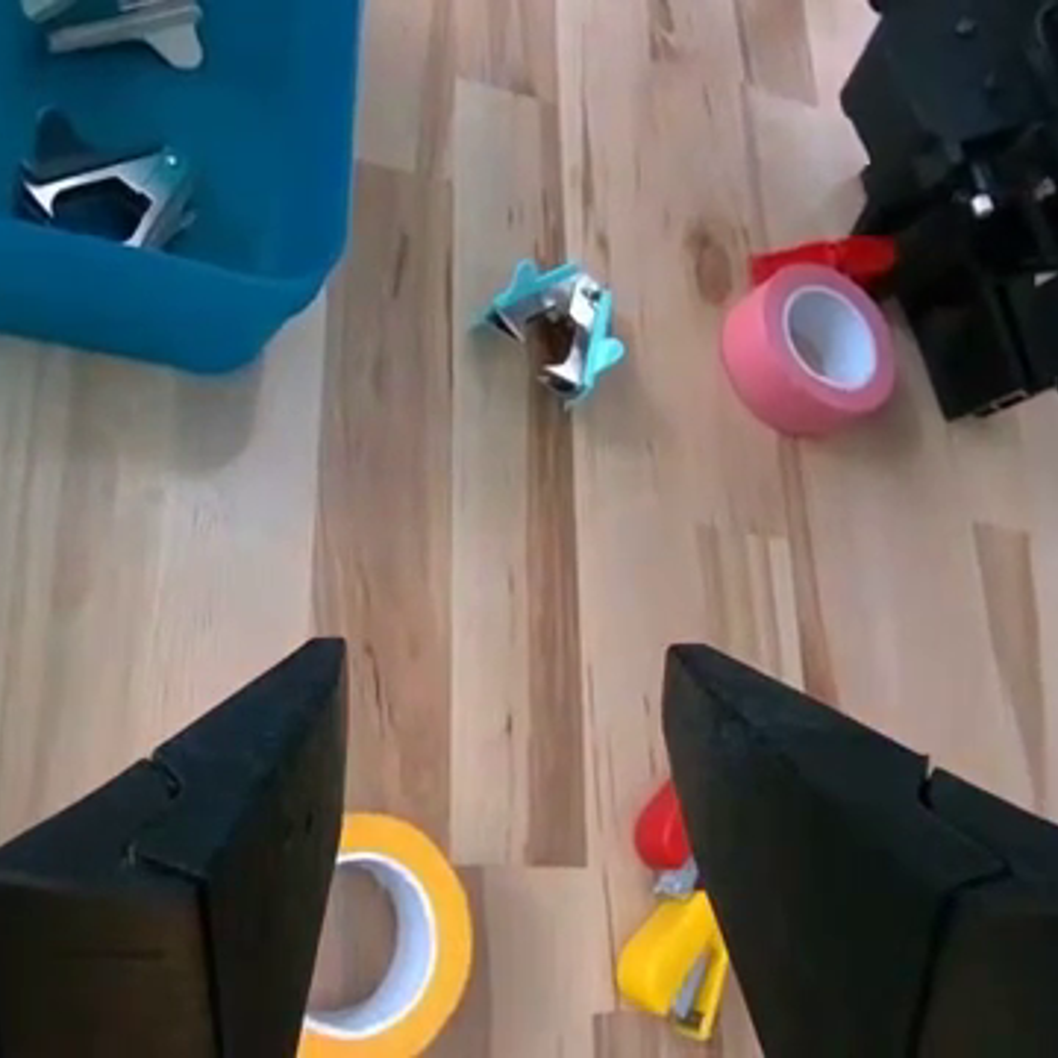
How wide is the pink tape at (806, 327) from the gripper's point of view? Close to 6.3 cm.
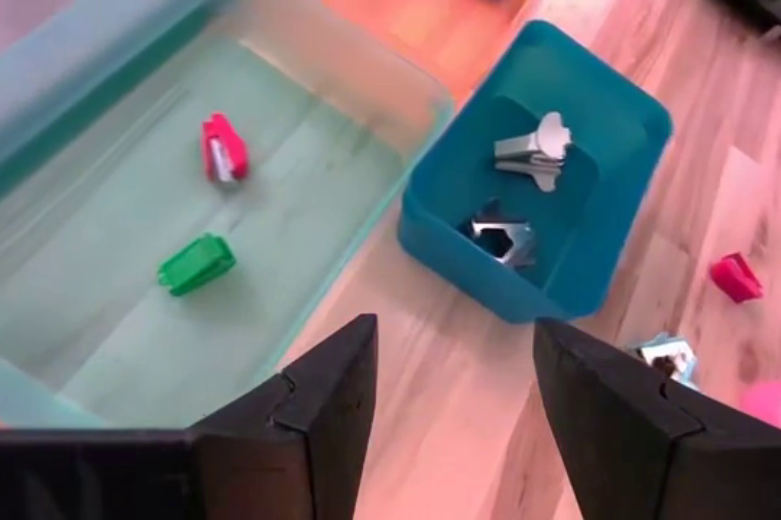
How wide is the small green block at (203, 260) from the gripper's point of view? Close to 2.1 cm.
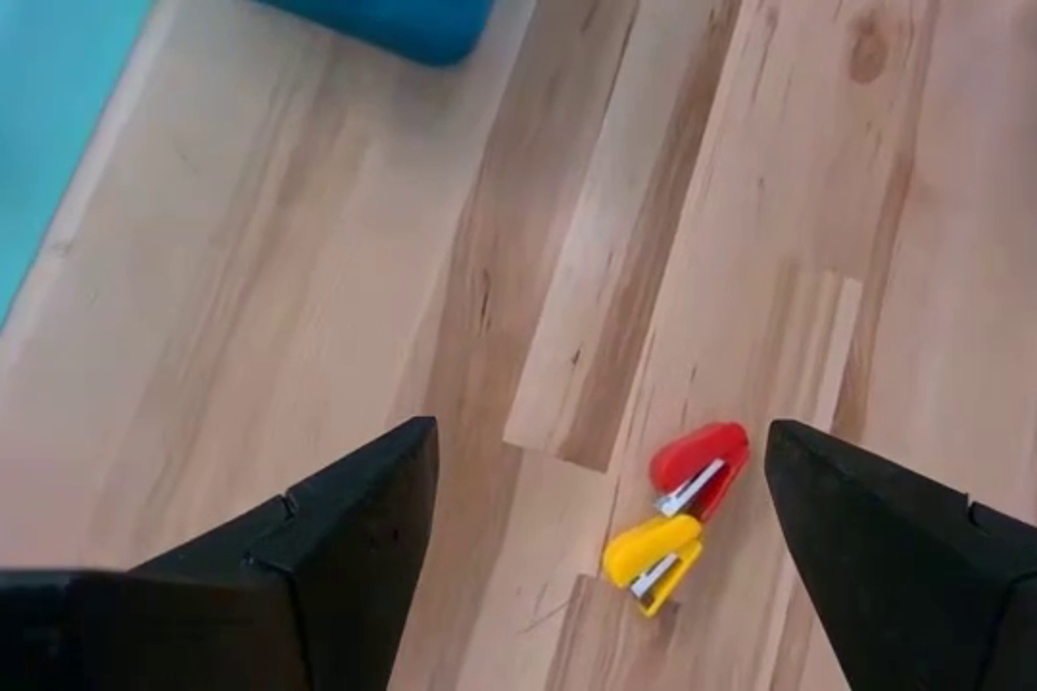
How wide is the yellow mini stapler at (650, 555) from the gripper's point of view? Close to 2.4 cm.
